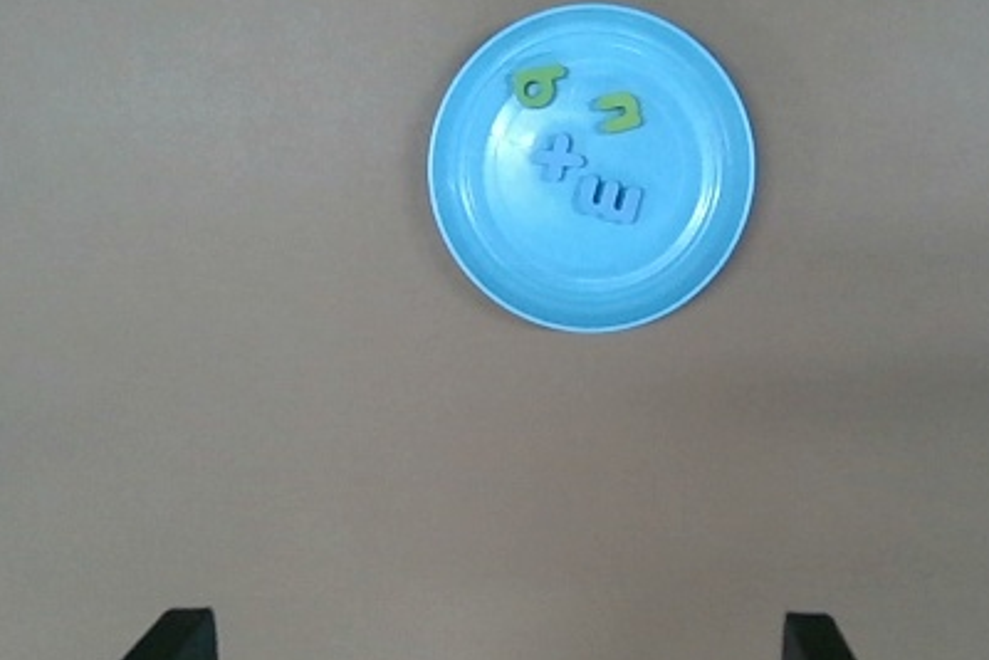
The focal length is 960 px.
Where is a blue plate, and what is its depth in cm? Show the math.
Pixel: (592, 144)
Edges: (428, 168), (755, 168)
Apparent size = 755 - 428 = 327 px
Physical size ≈ 20.0 cm
Distance from the camera = focal length × physical size / apparent size = 960 × 20.0 / 327 = 58.7 cm
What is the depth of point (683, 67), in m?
0.582
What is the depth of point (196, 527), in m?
0.651
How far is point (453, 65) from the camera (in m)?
0.601
